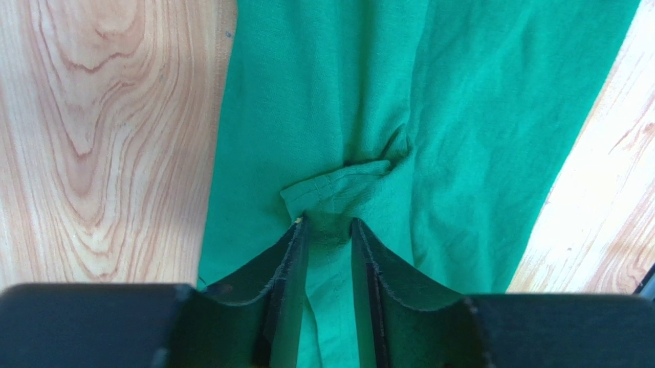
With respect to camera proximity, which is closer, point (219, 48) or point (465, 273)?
point (219, 48)

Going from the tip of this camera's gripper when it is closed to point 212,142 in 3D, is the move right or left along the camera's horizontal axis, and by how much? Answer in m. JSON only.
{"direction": "left", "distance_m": 0.057}

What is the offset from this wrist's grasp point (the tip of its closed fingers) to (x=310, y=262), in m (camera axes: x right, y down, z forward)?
(-0.011, 0.021, 0.028)

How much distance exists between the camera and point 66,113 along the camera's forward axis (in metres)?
0.145

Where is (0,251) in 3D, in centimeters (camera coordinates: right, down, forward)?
(-16.9, 3.3, 16.8)

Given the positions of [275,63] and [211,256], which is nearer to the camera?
[275,63]

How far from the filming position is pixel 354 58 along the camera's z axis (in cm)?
14.5

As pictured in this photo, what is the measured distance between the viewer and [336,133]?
0.154m

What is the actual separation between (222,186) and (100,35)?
0.260 ft

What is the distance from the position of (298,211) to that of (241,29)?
85 mm

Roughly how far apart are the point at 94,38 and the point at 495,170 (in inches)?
7.92

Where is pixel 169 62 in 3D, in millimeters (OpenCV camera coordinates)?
(-71, -54, 143)

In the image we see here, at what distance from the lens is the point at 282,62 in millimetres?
139

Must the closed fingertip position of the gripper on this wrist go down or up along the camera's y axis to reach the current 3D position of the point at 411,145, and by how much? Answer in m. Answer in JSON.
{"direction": "up", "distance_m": 0.040}

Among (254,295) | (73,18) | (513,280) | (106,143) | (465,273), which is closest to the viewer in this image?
(254,295)

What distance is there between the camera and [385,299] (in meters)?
0.072

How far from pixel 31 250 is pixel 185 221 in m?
0.079

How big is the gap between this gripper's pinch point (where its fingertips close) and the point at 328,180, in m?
0.025

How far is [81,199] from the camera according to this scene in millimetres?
163

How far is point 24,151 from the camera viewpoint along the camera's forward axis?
0.150 m

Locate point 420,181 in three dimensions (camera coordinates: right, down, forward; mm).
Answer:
(47, -3, 176)

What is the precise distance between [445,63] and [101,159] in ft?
0.550

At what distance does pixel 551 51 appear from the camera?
0.159 metres

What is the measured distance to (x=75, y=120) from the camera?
5.80 inches

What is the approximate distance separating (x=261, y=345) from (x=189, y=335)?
2.7cm

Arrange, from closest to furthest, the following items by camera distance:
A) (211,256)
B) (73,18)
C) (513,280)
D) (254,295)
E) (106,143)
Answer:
(254,295), (73,18), (106,143), (211,256), (513,280)

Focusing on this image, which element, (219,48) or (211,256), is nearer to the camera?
(219,48)
